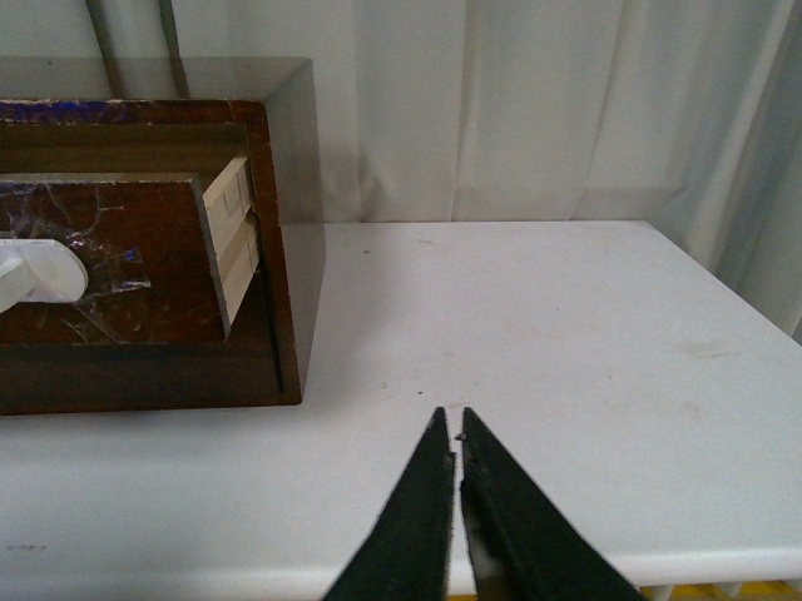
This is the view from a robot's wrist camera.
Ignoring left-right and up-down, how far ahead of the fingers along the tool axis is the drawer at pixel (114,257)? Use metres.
About 0.114 m
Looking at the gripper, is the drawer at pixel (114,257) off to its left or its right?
Left
